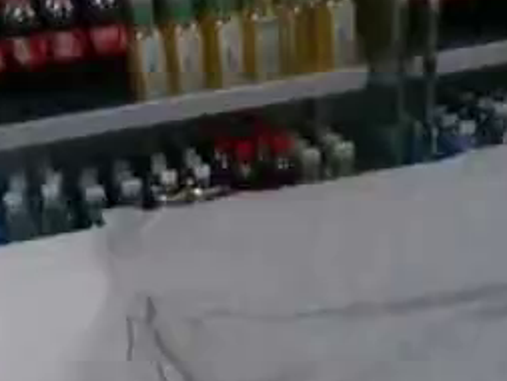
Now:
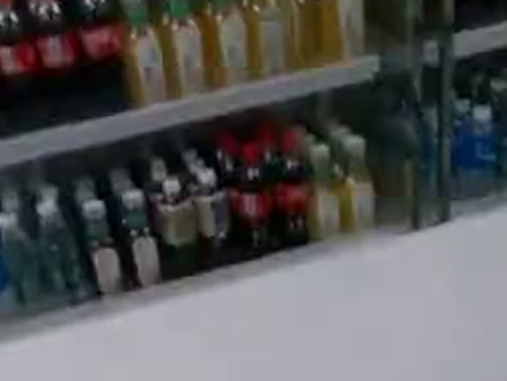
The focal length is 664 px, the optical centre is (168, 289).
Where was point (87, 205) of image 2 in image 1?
[89, 191]
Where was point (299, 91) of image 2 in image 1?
[292, 96]
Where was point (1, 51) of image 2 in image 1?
[16, 41]
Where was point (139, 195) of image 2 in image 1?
[137, 184]
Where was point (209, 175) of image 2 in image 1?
[205, 170]
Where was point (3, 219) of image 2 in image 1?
[9, 198]
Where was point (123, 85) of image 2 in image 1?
[127, 80]
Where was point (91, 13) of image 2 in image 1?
[100, 11]
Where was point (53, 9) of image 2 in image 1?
[66, 6]
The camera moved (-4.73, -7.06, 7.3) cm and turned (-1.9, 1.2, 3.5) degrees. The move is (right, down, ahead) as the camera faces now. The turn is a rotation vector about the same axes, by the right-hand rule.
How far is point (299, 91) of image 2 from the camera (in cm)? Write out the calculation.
Match in image 1: (292, 96)
Lens distortion: small
With the camera's turn undone = (292, 96) rotated by (1.9, -1.2, -3.5) degrees = (266, 66)
Parallax in x = 266 - 299 = -33 px
Pixels from centre = 266 - 168 = 98 px
Depth = (focal length * move right - pixels from centre * move ahead) / parallax = (664 * (-4.73) - 98 * 7.3) / (-33) = (-3140.72 - 715.4) / (-33) = -3856.12 / (-33) = 116.9 cm
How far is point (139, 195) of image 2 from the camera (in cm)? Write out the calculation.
Match in image 1: (137, 184)
Lens distortion: small
With the camera's turn undone = (137, 184) rotated by (1.9, -1.2, -3.5) degrees = (116, 164)
Parallax in y = 164 - 195 = -31 px
Pixels from centre = 164 - 289 = -125 px
Depth = (focal length * move down - pixels from centre * move ahead) / parallax = (664 * (-7.06) - (-125) * 7.3) / (-31) = (-4687.84 - (-912.5)) / (-31) = -3775.34 / (-31) = 121.8 cm
